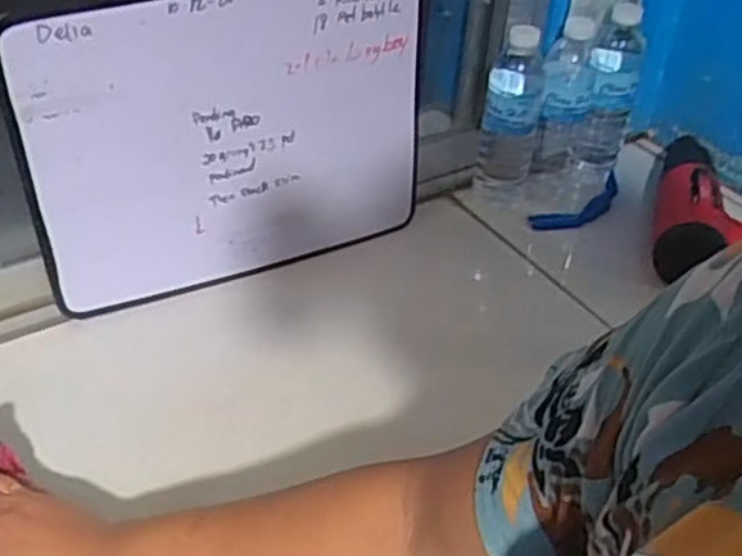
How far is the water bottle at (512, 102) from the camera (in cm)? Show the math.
Edge pixels: (523, 24), (498, 201)
Physical span ≈ 20.0 cm
Apparent span = √((523 − 498)² + (201 − 24)²) = 179 px
Focal length ≈ 870 px
Distance = focal length × physical span ÷ apparent span = 870 × 20.0 ÷ 179 = 97.2 cm
